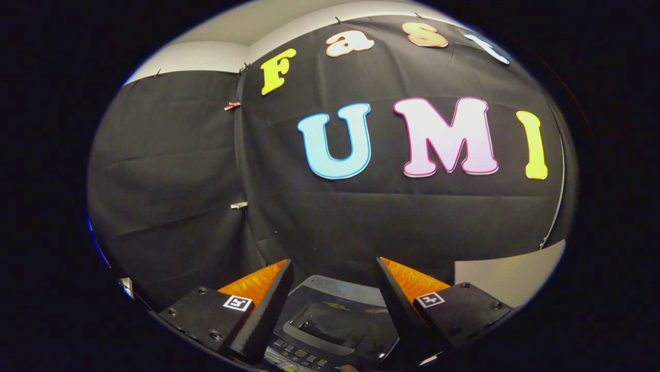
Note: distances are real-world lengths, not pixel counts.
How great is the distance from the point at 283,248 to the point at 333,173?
668 mm

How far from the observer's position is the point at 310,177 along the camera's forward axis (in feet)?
2.441

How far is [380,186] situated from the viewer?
59.6 centimetres

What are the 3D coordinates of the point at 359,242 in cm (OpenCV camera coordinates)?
(10.7, 24.5, 69.6)

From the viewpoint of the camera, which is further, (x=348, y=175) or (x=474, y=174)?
(x=348, y=175)

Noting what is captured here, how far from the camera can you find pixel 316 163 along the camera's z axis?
70.6 cm

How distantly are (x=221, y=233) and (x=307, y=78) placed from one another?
3.550 feet

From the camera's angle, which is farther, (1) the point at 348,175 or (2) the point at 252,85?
(2) the point at 252,85

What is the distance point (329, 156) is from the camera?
0.668 meters

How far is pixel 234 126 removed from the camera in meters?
0.897

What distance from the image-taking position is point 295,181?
0.790 meters

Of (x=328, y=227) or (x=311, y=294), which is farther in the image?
(x=328, y=227)

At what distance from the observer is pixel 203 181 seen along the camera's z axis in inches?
29.72

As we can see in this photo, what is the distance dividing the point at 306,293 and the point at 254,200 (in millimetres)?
741

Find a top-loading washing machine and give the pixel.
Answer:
(330,320)

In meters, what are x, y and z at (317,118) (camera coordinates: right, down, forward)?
(-0.070, -0.362, 0.647)

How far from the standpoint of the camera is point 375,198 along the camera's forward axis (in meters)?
0.618

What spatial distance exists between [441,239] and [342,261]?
0.479 meters
